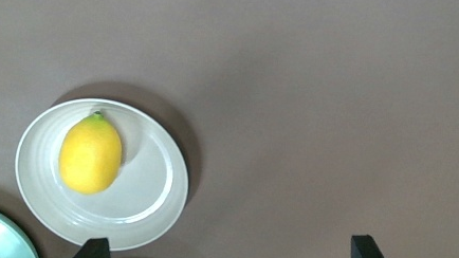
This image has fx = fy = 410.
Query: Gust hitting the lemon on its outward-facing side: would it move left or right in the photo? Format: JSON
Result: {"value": "right"}
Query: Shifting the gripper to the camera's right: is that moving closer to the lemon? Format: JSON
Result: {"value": "no"}
